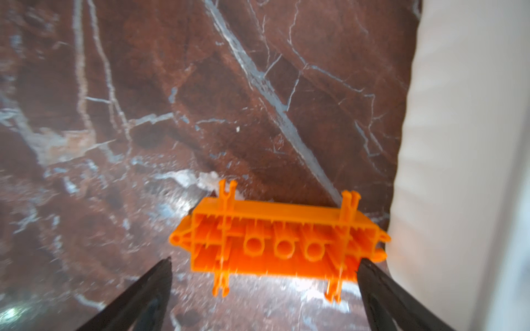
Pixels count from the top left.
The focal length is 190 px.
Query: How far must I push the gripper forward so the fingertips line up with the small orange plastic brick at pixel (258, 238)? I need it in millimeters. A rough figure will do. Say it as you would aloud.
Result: eight millimetres
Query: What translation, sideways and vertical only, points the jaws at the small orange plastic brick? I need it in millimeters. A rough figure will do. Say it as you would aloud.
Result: left two millimetres, then up thirteen millimetres
